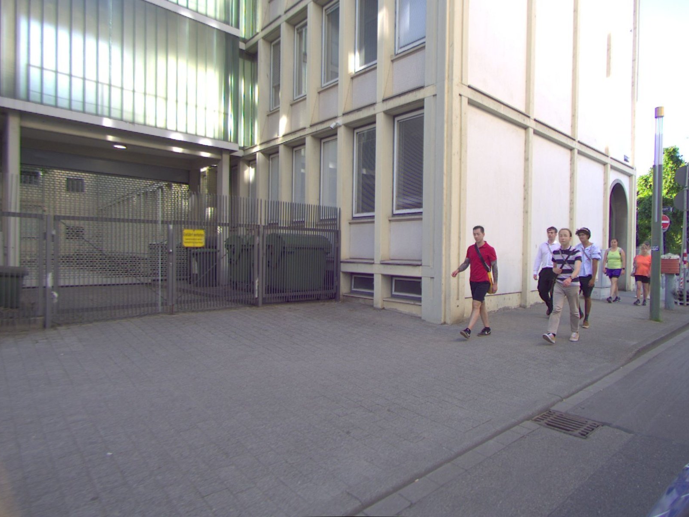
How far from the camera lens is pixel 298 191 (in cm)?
1197

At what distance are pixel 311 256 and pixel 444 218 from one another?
3126 millimetres

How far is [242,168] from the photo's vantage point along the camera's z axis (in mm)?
13958

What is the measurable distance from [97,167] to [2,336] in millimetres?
8764

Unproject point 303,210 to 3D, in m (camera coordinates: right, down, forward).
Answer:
(-0.88, -0.99, 9.14)

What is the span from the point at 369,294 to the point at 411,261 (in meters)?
1.49

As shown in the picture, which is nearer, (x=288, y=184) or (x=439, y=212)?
(x=439, y=212)

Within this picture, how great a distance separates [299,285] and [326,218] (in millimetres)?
1598

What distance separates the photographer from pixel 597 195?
42.6ft

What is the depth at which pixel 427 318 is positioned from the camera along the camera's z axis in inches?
315

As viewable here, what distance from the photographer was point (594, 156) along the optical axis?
41.6 feet

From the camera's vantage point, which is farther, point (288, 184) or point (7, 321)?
point (288, 184)

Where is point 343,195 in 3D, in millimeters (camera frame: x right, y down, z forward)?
(-15, -1414, 9978)

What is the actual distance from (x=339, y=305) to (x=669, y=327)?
6423mm

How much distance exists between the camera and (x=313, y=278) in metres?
9.60

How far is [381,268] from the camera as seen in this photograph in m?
9.01

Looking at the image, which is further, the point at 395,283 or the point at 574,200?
the point at 574,200

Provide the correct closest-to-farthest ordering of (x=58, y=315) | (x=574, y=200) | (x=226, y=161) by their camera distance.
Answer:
(x=58, y=315), (x=574, y=200), (x=226, y=161)

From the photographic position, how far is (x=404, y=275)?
8.92m

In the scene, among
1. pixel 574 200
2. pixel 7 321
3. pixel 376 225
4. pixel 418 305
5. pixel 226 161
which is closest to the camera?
pixel 7 321

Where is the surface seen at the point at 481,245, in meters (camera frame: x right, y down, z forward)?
(2.27, -0.20, 7.05)

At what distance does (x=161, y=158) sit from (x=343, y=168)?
7.34m

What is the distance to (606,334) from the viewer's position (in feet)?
24.3
